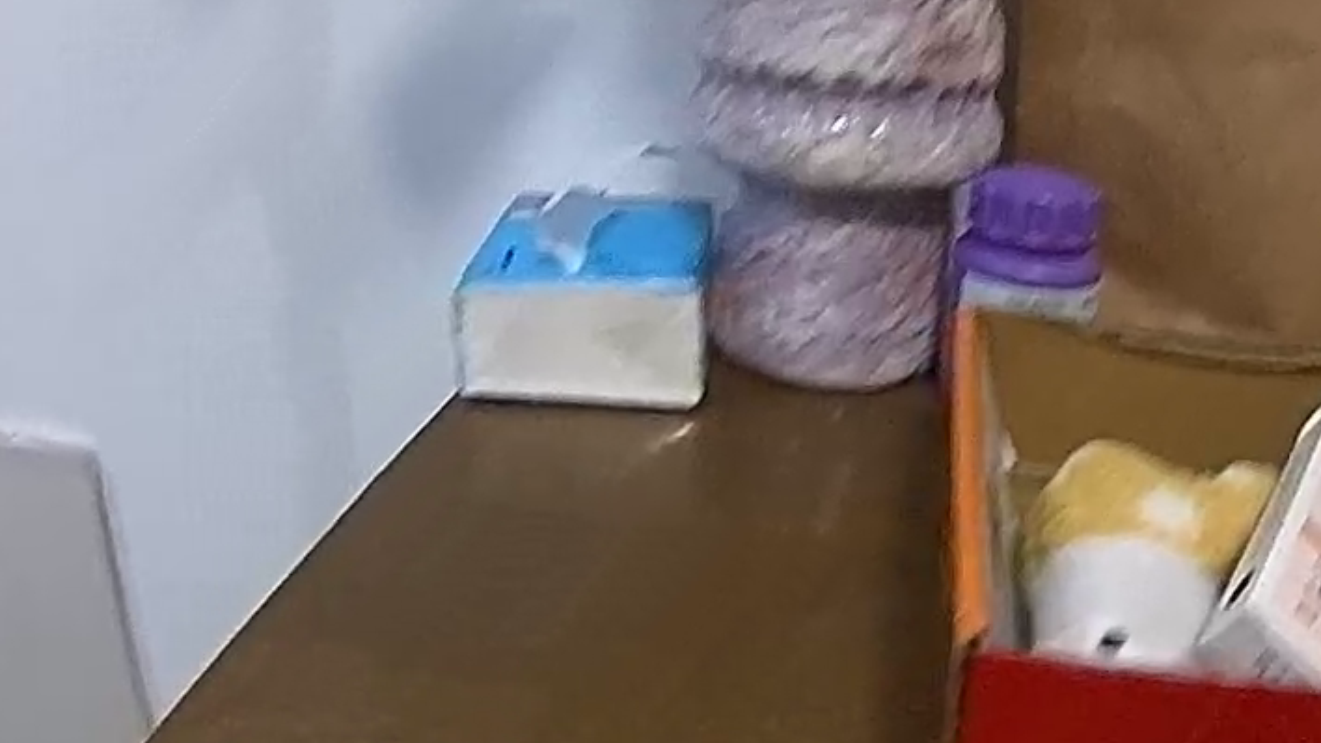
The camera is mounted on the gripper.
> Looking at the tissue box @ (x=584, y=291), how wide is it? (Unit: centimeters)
10.4
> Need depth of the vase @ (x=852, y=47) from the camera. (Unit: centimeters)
52.7
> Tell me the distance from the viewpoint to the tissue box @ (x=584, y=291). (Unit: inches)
22.0
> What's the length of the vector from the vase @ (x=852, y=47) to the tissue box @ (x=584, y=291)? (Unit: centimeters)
14.7
